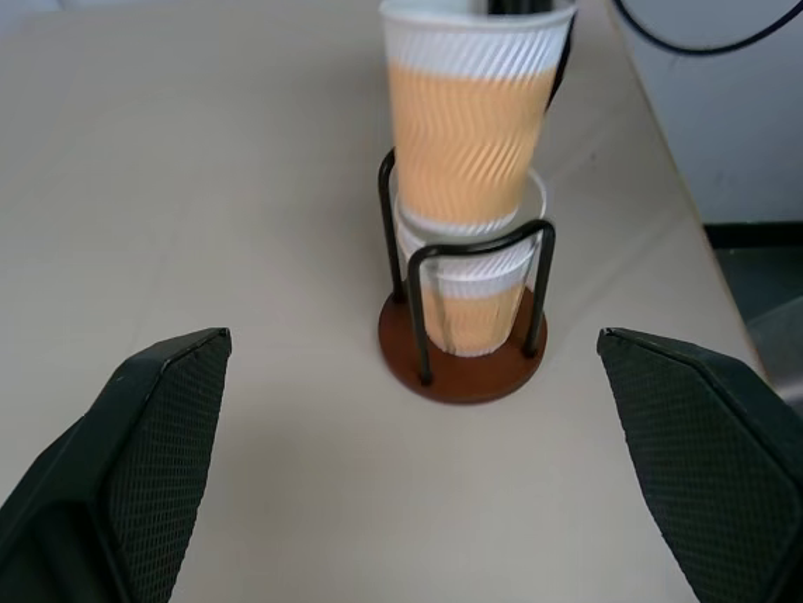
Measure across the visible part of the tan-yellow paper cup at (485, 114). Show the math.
Actual size ≈ 6.0 cm
Edge pixels: (391, 99), (541, 123)
Size in the image = √((541 − 391)² + (123 − 99)²) = 152 px
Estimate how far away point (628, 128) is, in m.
0.437
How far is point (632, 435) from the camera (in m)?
0.093
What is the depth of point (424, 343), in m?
0.303
